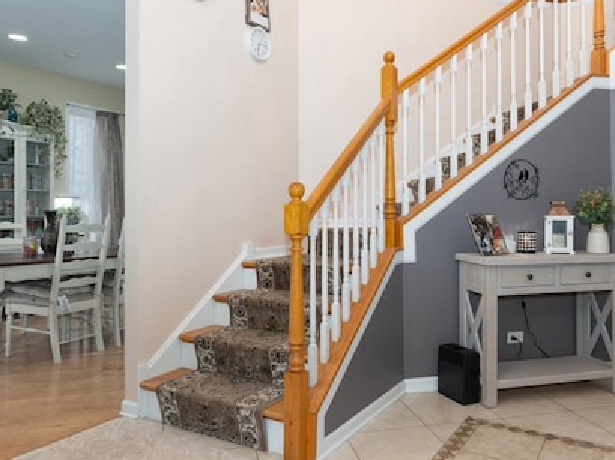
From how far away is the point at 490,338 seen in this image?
2.89 m

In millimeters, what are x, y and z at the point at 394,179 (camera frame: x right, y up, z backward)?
(517, 299, -3062)

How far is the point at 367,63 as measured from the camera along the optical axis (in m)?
4.29

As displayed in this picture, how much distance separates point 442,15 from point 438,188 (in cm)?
197

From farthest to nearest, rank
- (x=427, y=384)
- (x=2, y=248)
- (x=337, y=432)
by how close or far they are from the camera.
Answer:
(x=2, y=248), (x=427, y=384), (x=337, y=432)

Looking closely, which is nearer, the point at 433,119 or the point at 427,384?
the point at 427,384

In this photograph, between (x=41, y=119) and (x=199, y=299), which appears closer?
(x=199, y=299)

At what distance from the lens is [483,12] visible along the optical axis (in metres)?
4.42

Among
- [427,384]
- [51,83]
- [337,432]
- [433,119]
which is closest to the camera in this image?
[337,432]

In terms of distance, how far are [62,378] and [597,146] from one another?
153 inches

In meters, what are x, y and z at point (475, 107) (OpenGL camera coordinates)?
(1.41, 1.03, -4.28)

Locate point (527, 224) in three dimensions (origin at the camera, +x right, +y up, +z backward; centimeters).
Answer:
(142, 4, -332)

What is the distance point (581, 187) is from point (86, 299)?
3780mm

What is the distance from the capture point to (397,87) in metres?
3.01

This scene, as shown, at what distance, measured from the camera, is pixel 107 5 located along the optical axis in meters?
4.56

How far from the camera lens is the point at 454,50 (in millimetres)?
3105

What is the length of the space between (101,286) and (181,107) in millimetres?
1990

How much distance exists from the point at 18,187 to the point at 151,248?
3980mm

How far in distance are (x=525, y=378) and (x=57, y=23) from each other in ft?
16.3

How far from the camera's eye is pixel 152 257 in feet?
9.89

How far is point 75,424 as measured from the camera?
2905mm

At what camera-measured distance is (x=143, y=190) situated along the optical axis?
2.94 m
